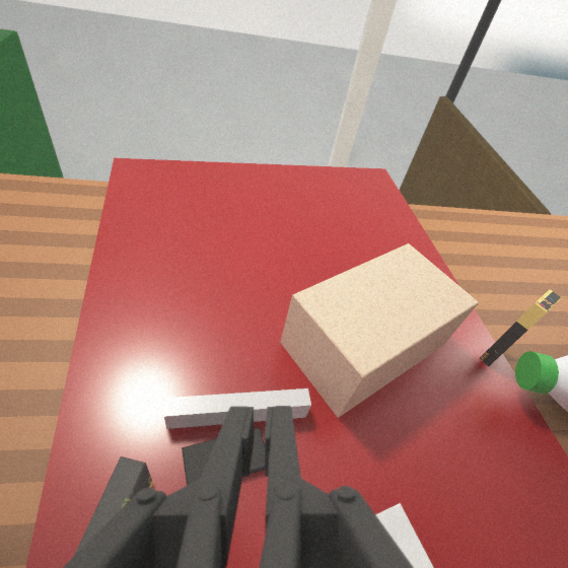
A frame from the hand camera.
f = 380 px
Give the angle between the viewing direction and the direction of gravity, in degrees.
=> 43
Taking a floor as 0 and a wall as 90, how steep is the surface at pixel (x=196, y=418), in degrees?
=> 89
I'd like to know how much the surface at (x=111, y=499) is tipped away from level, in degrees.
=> 0
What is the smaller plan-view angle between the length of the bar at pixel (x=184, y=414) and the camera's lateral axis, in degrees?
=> 8
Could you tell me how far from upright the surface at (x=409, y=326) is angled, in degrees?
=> 90
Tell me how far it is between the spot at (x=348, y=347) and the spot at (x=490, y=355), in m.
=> 0.157
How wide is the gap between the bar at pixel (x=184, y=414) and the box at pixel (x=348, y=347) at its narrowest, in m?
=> 0.015
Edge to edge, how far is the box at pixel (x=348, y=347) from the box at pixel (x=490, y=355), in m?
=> 0.032
